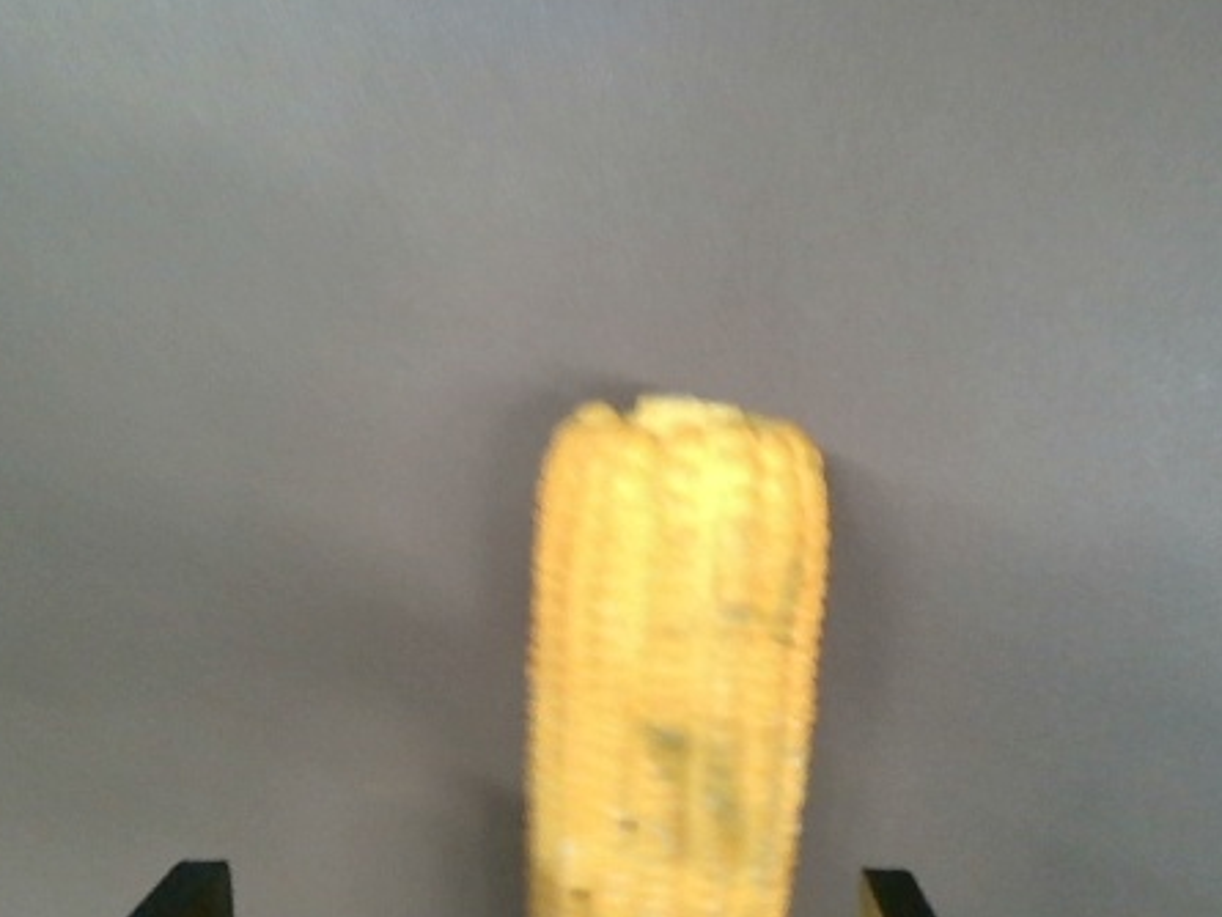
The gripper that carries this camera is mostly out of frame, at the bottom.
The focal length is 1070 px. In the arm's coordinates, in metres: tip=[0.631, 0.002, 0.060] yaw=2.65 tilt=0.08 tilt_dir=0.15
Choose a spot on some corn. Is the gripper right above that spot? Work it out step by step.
Corn: pixel (674, 750)
Spot straight below the gripper: (566, 841)
Offset right in the picture ≈ 0.019 m
Offset up in the picture ≈ 0.018 m
Picture right, in the arm's axes = (cos(yaw), sin(yaw)) = (cos(2.65), sin(2.65)) = (-0.882, 0.472)
Picture up, in the arm's axes = (-sin(yaw), cos(yaw)) = (-0.472, -0.882)
Move = offset right × picture right + offset up × picture up = 0.019 × (-0.882, 0.472) + 0.018 × (-0.472, -0.882) = (-0.025, -0.007) m
Goal = tip + move = (0.631, 0.002) + (-0.025, -0.007) = (0.606, -0.005) m
Distance to move = √((-0.025)² + (-0.007)²) = 0.026 m
Lined up (within 0.02 m)? 0.026 ≥ 0.02, so no
